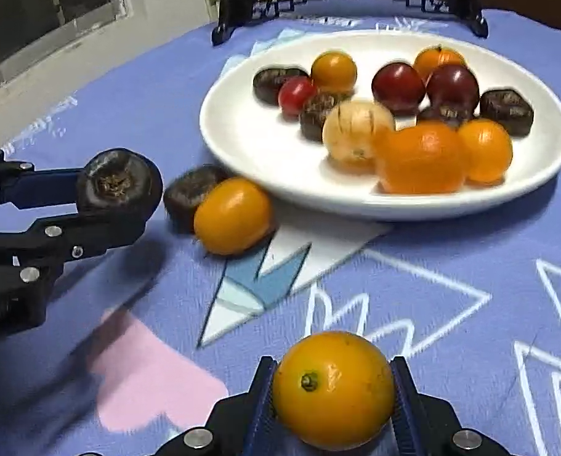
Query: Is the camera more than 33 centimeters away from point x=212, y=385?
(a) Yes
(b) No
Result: b
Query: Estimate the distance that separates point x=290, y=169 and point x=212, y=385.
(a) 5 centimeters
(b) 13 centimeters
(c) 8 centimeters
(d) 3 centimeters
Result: b
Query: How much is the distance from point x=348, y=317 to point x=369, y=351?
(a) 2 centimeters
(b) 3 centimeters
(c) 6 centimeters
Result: c
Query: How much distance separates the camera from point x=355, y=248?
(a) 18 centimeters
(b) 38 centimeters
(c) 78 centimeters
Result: a
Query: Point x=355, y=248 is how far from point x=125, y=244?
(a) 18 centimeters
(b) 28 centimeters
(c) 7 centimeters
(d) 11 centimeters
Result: d
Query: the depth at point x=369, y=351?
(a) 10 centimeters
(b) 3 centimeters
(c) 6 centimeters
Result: a
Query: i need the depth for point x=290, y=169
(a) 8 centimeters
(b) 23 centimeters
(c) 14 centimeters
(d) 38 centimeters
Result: b
